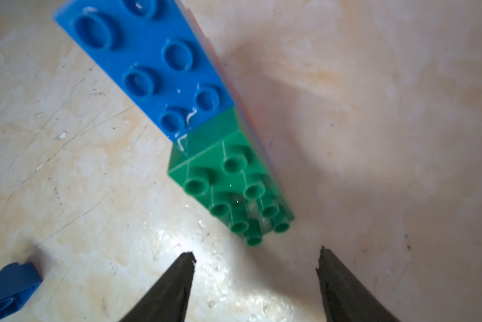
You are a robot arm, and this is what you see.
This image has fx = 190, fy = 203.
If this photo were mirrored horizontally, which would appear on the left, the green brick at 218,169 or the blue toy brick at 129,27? the green brick
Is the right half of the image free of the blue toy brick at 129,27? yes
